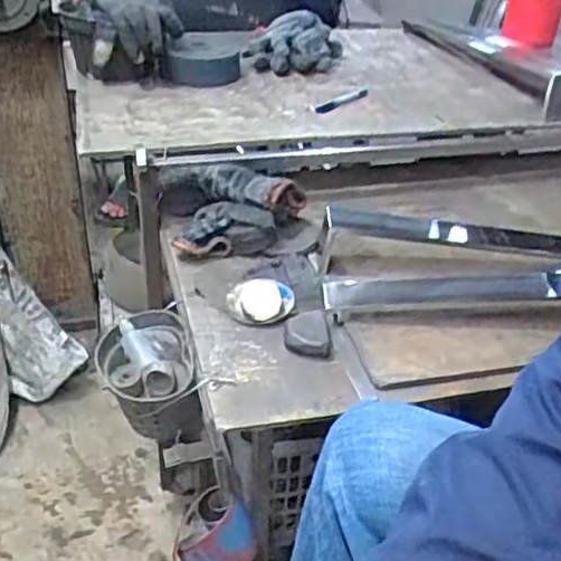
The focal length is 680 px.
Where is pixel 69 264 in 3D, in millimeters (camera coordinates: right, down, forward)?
(-560, -43, 1802)

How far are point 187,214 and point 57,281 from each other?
3.096 feet

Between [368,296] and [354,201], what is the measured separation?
0.250m

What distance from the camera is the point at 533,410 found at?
38.5cm

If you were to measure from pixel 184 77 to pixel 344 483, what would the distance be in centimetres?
87.5

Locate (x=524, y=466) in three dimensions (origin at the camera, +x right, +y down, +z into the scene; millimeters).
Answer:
(135, 103, 372)

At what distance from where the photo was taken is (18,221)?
1633 mm

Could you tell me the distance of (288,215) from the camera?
959 millimetres

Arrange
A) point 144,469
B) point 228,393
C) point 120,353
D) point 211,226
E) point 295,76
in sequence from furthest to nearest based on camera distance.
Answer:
point 144,469, point 295,76, point 211,226, point 120,353, point 228,393

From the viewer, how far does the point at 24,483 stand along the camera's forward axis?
4.458ft

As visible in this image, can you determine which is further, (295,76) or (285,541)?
(295,76)

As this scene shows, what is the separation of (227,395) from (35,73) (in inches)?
40.92

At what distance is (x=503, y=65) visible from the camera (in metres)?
1.496

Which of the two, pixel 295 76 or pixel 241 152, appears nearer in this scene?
pixel 241 152

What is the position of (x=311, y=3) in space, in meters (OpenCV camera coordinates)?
(0.076, -0.685, 1.686)

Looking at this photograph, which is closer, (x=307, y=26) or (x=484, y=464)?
(x=484, y=464)

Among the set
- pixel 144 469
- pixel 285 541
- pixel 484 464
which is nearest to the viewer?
pixel 484 464

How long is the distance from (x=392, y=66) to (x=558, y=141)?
14.39 inches

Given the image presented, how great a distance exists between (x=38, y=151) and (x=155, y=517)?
2.847 ft

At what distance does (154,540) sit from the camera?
126.9cm

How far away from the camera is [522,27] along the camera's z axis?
1.425m

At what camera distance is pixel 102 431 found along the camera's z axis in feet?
4.933

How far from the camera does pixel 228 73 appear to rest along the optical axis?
47.22 inches
